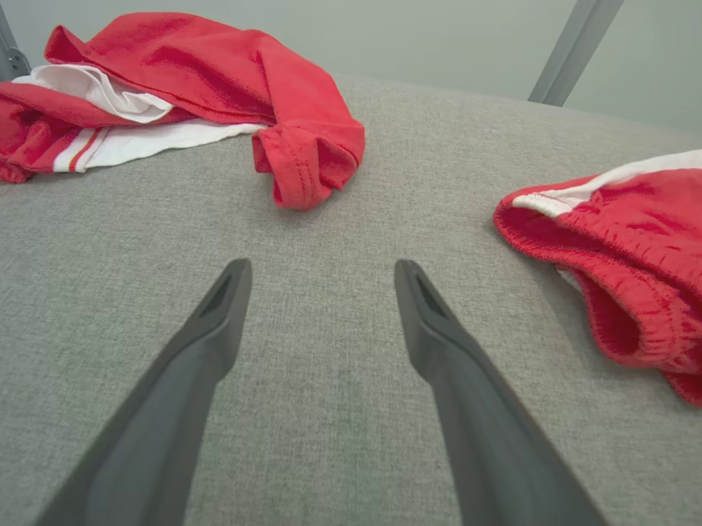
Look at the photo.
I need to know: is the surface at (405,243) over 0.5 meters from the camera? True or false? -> False
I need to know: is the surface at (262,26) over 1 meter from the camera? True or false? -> False
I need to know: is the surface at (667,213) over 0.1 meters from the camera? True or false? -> True
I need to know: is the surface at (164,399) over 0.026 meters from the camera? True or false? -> True
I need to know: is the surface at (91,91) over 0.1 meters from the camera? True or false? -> True
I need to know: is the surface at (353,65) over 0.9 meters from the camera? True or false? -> False
